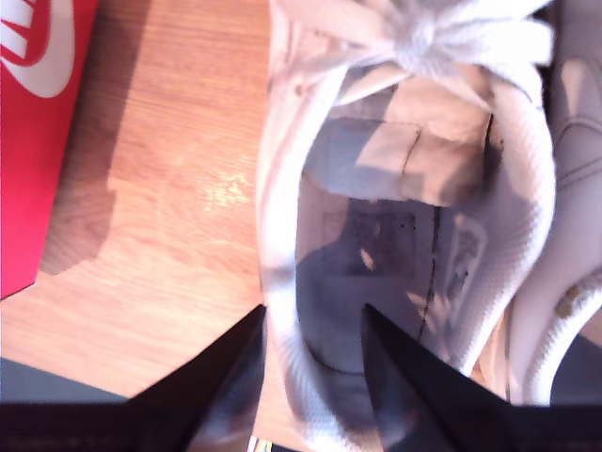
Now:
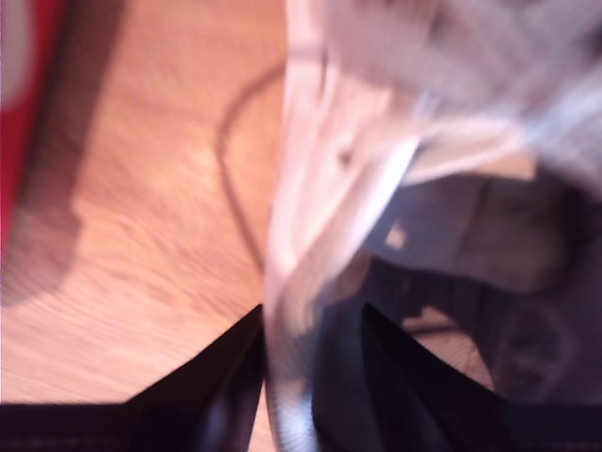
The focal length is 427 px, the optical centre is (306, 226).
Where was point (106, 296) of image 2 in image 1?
[135, 259]
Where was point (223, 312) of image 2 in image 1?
[232, 268]
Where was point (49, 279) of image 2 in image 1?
[88, 248]
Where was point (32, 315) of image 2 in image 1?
[73, 280]
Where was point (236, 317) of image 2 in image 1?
[243, 273]
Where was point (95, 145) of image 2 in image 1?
[124, 130]
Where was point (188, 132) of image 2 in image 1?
[199, 115]
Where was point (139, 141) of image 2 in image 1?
[159, 125]
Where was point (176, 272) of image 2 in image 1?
[192, 236]
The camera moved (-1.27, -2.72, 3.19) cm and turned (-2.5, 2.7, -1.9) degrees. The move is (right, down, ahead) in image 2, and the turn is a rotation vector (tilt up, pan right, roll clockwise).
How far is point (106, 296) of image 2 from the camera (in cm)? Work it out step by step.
Same point in image 1: (135, 259)
Lens distortion: small
With the camera's turn undone = (135, 259) rotated by (2.5, -2.7, 1.9) degrees = (111, 235)
Shift in y = 235 - 296 = -61 px
Pixels from centre = 235 - 226 = 9 px
Depth = (focal length * move down - pixels from centre * move ahead) / shift = (427 * (-2.72) - 9 * 3.19) / (-61) = (-1161.44 - 28.71) / (-61) = -1190.15 / (-61) = 19.5 cm
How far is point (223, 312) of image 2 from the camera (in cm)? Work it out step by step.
Same point in image 1: (232, 268)
Lens distortion: small
With the camera's turn undone = (232, 268) rotated by (2.5, -2.7, 1.9) degrees = (210, 247)
Shift in y = 247 - 312 = -65 px
Pixels from centre = 247 - 226 = 21 px
Depth = (focal length * move down - pixels from centre * move ahead) / shift = (427 * (-2.72) - 21 * 3.19) / (-65) = (-1161.44 - 66.99) / (-65) = -1228.43 / (-65) = 18.9 cm
